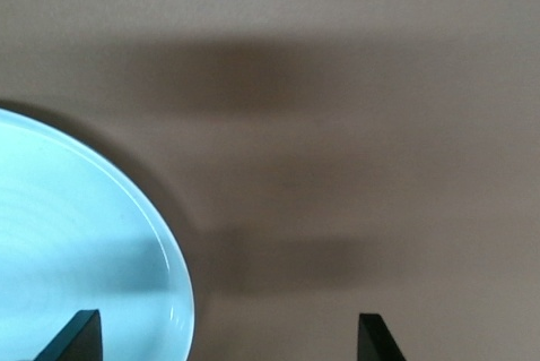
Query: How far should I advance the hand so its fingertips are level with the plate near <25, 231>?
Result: 1.3 in.
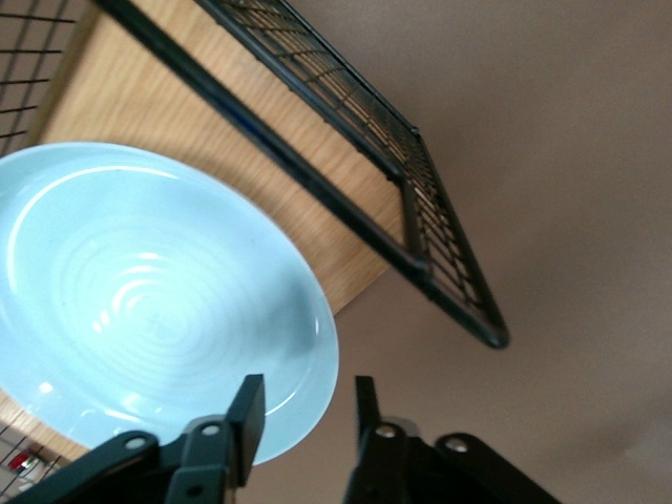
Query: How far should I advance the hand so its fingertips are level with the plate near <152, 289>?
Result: 1.6 in.
